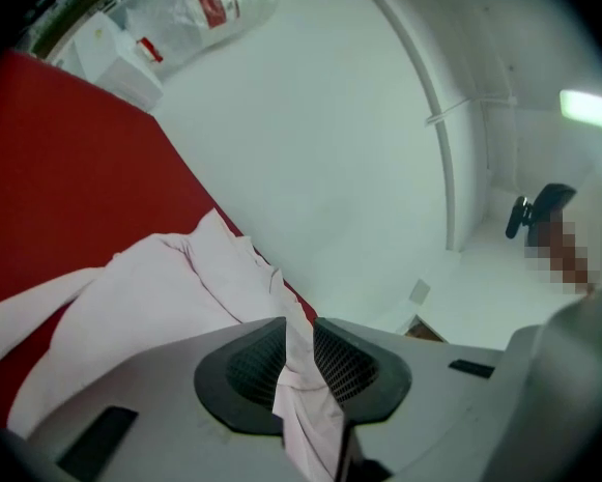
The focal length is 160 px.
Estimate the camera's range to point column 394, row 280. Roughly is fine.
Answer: Around 1.09 m.
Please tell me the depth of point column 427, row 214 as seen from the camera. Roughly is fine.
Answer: Around 0.95 m.
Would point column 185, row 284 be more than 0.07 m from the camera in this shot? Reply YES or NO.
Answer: YES.
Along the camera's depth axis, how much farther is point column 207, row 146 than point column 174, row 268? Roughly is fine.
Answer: Around 0.29 m.
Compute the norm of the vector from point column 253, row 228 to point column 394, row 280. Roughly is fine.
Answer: Around 1.09 m.
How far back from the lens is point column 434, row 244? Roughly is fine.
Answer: Around 1.13 m.
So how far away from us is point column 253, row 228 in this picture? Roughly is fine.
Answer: Around 0.62 m.
